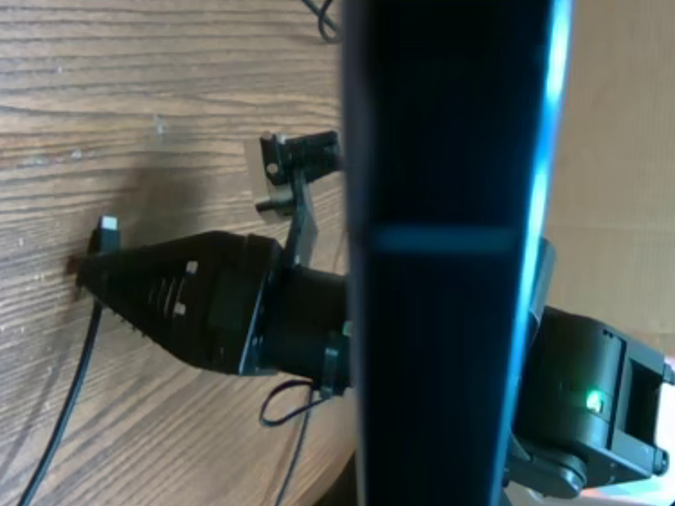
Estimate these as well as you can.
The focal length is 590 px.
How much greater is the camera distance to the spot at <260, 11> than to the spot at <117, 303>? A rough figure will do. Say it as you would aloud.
thirteen centimetres
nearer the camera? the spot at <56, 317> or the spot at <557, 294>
the spot at <56, 317>
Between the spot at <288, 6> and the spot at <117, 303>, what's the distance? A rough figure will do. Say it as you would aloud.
twenty-eight centimetres
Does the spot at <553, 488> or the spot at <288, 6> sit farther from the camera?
the spot at <288, 6>
